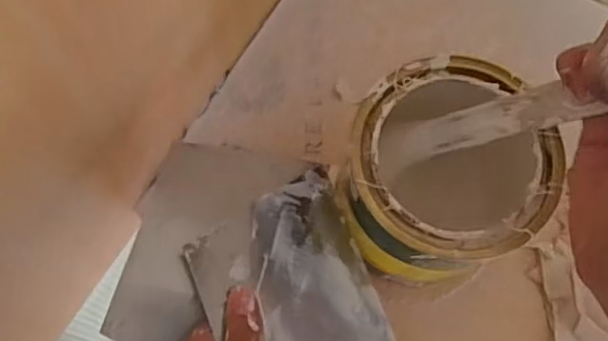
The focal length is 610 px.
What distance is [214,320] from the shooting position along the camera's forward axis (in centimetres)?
31.9

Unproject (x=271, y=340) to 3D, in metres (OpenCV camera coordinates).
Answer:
(-0.017, 0.089, 0.326)

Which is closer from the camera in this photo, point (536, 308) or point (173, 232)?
point (173, 232)

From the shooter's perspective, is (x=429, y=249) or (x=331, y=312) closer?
(x=429, y=249)

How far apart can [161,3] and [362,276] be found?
0.623ft

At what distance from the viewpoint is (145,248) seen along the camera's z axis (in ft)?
1.113

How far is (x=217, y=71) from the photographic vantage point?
0.431 meters

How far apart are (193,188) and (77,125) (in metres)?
0.081

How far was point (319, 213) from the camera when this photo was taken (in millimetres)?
361

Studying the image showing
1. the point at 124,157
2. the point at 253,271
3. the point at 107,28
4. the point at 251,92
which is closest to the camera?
the point at 107,28

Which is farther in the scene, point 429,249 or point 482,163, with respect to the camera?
point 482,163

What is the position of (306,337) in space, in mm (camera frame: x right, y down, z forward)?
(1, 91, 339)

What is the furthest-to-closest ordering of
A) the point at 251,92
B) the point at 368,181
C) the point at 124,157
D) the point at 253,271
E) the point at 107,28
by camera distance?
1. the point at 251,92
2. the point at 124,157
3. the point at 253,271
4. the point at 368,181
5. the point at 107,28

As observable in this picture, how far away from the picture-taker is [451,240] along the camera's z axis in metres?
0.296

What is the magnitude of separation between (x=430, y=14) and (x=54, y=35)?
30.7cm

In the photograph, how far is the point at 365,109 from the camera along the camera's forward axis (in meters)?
0.309

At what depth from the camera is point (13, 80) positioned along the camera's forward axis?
23.8 cm

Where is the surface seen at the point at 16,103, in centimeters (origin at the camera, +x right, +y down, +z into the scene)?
(-11.6, -2.7, 24.6)

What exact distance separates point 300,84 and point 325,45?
38mm

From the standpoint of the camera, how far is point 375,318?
0.359 m

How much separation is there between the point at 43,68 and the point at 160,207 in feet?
0.381

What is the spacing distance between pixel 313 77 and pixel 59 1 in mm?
239

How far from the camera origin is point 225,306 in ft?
1.052
